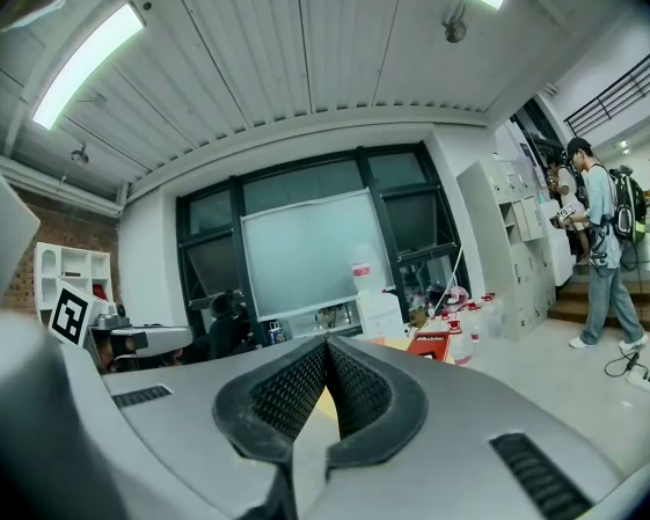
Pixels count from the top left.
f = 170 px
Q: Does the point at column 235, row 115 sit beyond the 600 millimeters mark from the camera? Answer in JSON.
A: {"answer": true}
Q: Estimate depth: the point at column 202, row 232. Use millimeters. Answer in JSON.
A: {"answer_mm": 1941}
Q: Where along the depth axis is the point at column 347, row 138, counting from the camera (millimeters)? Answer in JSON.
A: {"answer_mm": 1735}
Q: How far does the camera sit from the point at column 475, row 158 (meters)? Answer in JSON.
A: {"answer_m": 1.605}
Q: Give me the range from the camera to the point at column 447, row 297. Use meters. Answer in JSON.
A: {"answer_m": 1.726}
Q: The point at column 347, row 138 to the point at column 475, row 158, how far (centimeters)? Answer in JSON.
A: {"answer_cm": 170.7}
